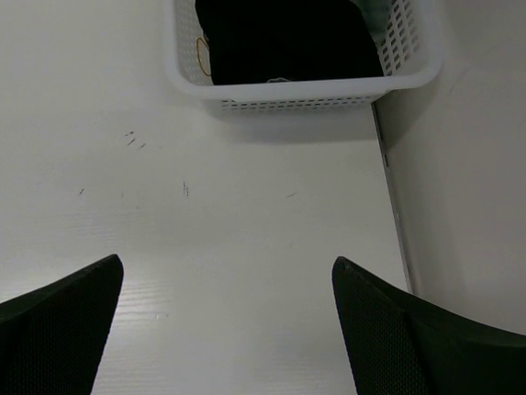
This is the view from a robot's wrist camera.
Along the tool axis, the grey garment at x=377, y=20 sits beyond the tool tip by 36 cm.
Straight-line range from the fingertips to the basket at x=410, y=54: 34 cm.
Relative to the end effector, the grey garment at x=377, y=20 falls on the right.
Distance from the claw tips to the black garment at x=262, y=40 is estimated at 33 cm.
